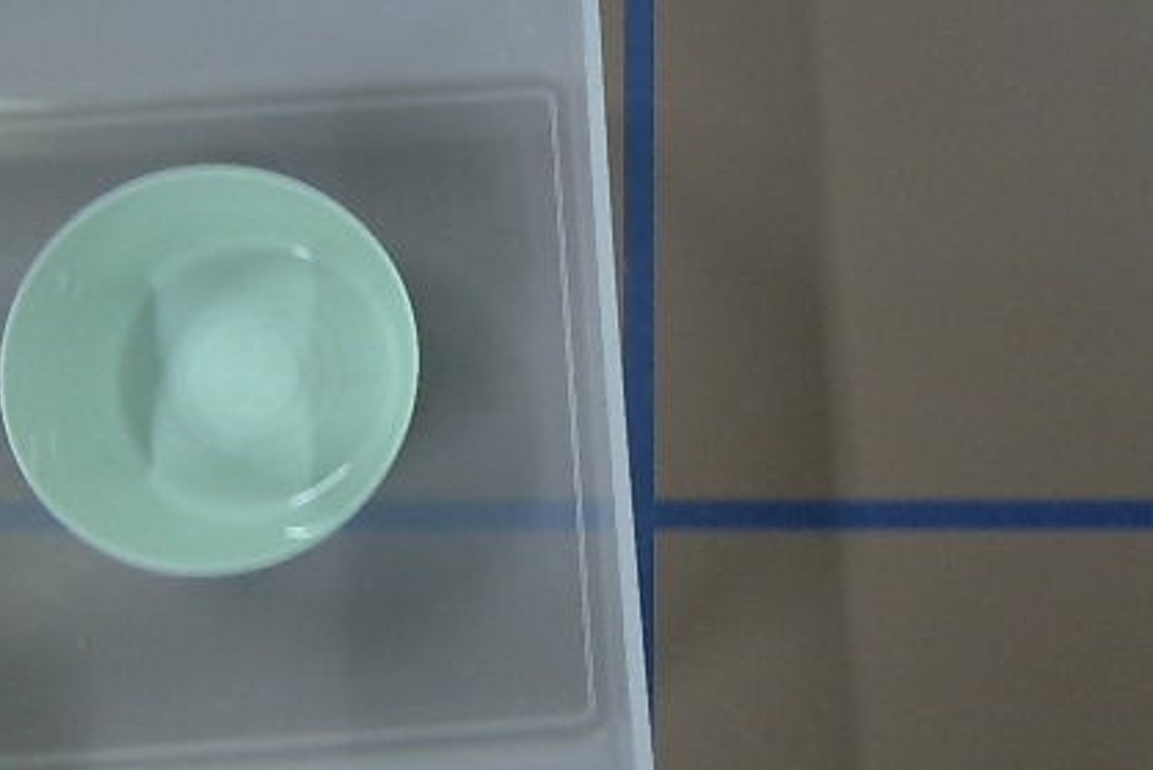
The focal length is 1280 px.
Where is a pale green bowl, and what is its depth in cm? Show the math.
Pixel: (211, 371)
Edges: (209, 166), (209, 575)
Size in the image = 575 - 166 = 409 px
True size: about 11.9 cm
Distance from the camera = focal length * true size / size in the image = 1280 * 11.9 / 409 = 37.2 cm
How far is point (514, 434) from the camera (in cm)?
41.3
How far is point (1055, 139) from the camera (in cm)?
43.1
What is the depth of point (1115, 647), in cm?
41.1
